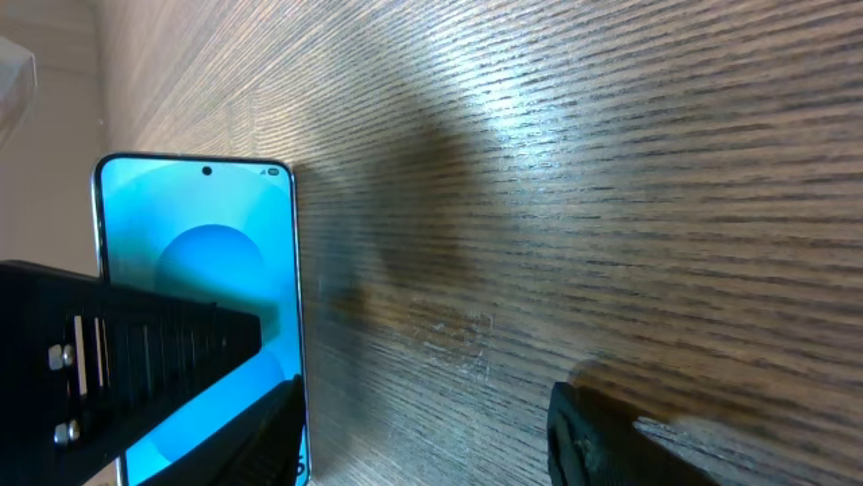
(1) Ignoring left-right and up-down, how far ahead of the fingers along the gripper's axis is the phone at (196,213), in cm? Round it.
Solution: approximately 8 centimeters
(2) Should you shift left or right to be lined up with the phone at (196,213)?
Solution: left
